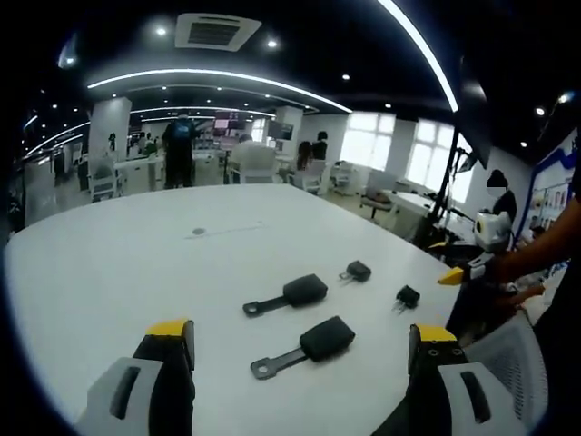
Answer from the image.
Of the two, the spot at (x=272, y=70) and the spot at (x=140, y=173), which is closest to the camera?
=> The spot at (x=140, y=173).
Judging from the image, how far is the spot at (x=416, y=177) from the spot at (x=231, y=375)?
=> Approximately 5.16 metres.
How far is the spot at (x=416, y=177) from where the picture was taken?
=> Approximately 4.03 metres.
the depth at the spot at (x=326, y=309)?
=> Approximately 0.33 metres.
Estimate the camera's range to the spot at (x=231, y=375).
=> Approximately 0.19 metres.
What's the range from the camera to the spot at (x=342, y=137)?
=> Approximately 5.35 metres.
